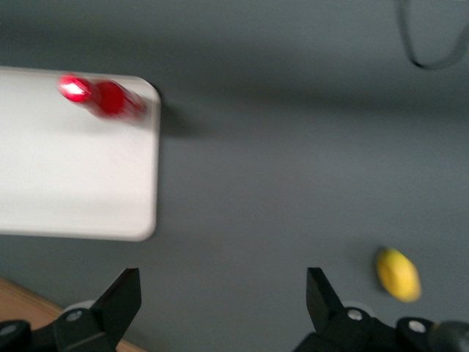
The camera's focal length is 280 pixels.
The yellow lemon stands 65 mm high.
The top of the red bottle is 163 mm above the table.
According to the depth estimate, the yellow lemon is 467 mm from the camera.
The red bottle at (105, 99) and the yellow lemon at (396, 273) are 511 mm apart.
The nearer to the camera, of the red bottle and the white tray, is the red bottle.
